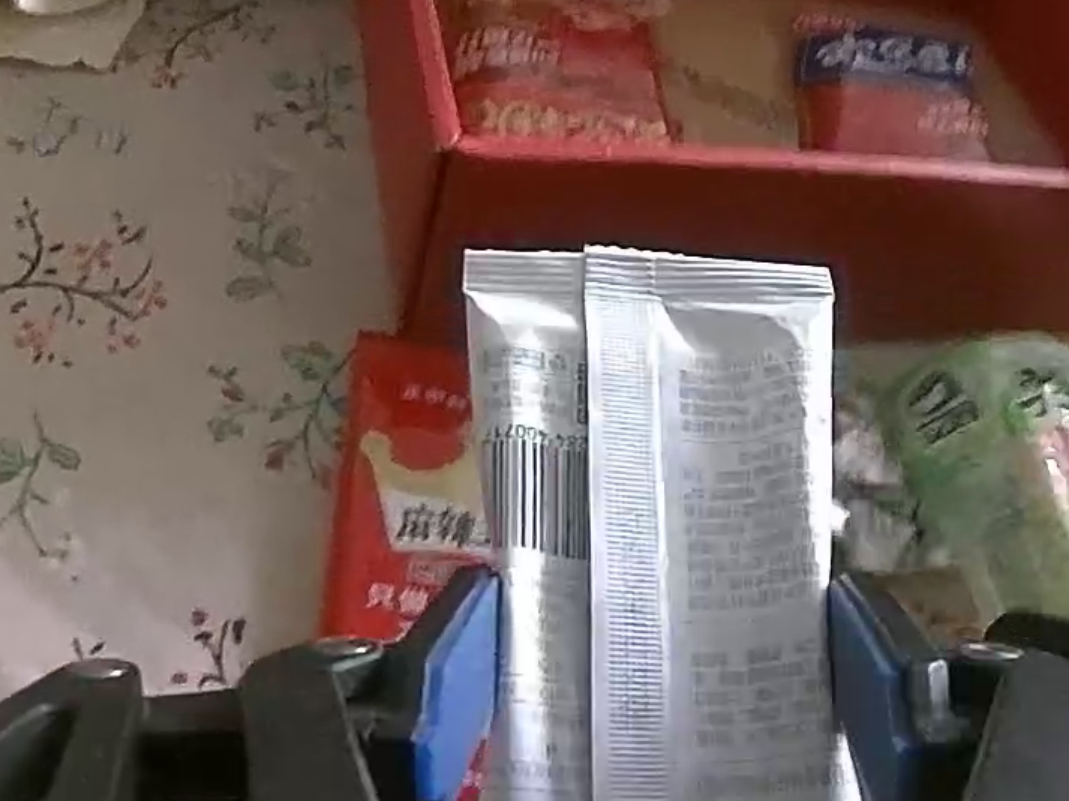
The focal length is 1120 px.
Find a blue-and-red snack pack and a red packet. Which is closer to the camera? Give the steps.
Blue-and-red snack pack: at (891, 80), depth ≈ 38.1 cm
Red packet: at (402, 509), depth ≈ 23.8 cm
Depths: 23.8 < 38.1
Closer to the camera: red packet
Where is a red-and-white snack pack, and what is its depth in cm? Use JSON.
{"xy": [555, 51], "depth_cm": 34.7}
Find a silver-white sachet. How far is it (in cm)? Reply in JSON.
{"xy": [658, 495], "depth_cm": 15.9}
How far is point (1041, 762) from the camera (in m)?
0.079
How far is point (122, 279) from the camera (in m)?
0.257
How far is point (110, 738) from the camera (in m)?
0.078
